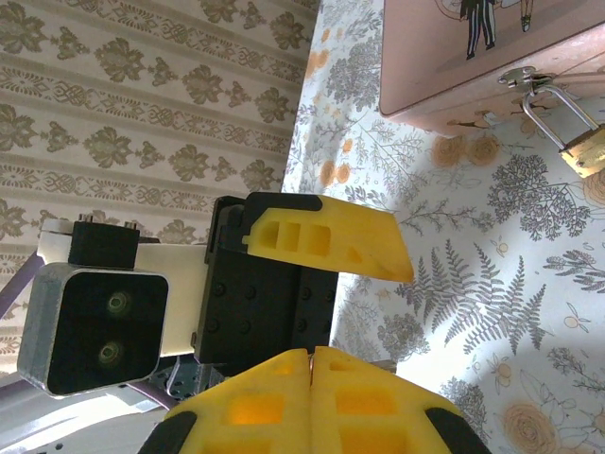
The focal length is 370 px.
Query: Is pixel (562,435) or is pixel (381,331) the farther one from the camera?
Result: pixel (381,331)
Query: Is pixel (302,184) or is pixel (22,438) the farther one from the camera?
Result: pixel (302,184)
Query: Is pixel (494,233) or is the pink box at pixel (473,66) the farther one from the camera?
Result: pixel (494,233)
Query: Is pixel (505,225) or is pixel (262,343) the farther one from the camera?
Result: pixel (505,225)
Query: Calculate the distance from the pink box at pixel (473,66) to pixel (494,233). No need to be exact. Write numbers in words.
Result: one hundred forty-one millimetres
